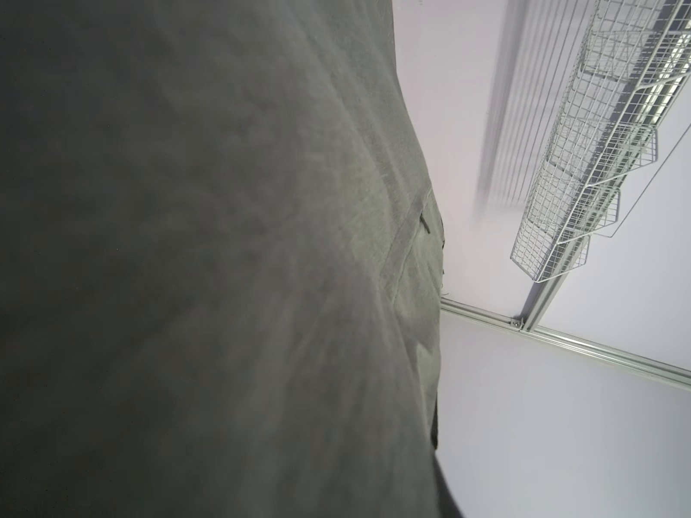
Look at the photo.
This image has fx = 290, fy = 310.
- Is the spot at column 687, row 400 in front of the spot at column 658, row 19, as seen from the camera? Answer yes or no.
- No
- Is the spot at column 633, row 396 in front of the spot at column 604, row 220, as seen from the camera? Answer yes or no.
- No
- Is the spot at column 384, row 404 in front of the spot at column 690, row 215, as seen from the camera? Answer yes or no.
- Yes
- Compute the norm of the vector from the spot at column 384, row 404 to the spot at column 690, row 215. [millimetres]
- 695 millimetres
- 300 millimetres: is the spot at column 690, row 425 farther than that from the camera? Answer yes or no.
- Yes
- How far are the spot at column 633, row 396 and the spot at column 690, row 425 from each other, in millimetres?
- 122 millimetres
